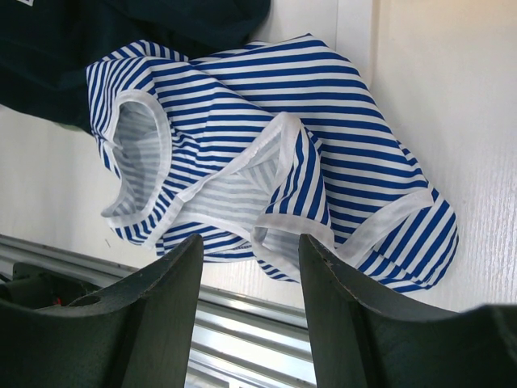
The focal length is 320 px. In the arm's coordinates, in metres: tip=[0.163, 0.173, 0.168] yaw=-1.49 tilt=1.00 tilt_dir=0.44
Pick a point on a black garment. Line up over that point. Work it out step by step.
Black garment: pixel (51, 38)
Where the gripper would land: (295, 231)
Offset right in the picture: about -0.299 m
Offset up in the picture: about 0.205 m
Picture right, in the arm's axes = (cos(yaw), sin(yaw)) = (cos(-1.49), sin(-1.49)) = (0.081, -0.997)
Picture up, in the arm's axes = (-sin(yaw), cos(yaw)) = (0.997, 0.081)
Move = offset right * picture right + offset up * picture up = -0.299 * (0.081, -0.997) + 0.205 * (0.997, 0.081) = (0.180, 0.315) m
New position = tip + move = (0.163, 0.173) + (0.180, 0.315) = (0.343, 0.488) m
Length of the move = sqrt(0.180^2 + 0.315^2) = 0.363 m
Already lined up (within 0.02 m)? 0.363 >= 0.02, so no
